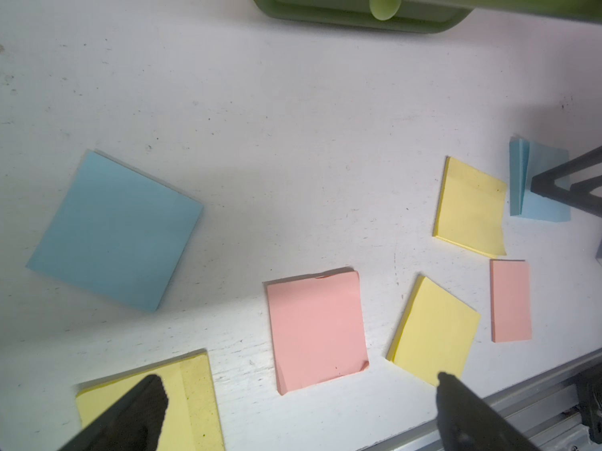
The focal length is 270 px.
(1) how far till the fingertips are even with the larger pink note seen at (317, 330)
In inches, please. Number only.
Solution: 3.7
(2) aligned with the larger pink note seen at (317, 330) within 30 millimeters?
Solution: No
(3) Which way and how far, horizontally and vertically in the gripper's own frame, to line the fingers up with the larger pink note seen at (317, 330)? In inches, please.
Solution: 0.3 right, then 2.7 down
